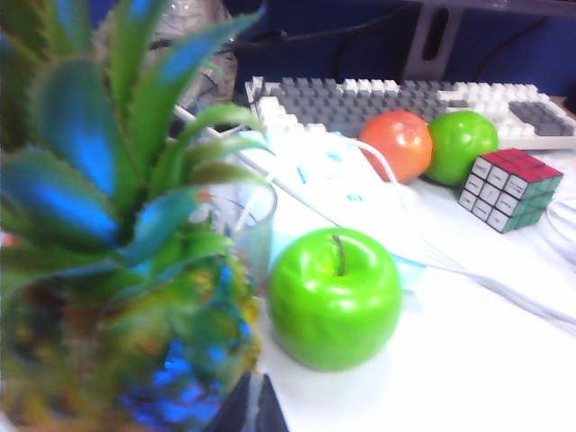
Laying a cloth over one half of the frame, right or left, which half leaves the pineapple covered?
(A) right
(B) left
B
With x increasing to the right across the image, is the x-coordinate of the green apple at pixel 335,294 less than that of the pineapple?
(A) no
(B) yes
A
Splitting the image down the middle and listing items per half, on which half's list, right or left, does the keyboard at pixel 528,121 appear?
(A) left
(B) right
B
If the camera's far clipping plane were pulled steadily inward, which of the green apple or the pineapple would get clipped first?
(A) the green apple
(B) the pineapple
A
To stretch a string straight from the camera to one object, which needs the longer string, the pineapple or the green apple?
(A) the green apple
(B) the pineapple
A
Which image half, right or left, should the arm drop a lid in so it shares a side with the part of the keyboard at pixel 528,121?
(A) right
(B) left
A
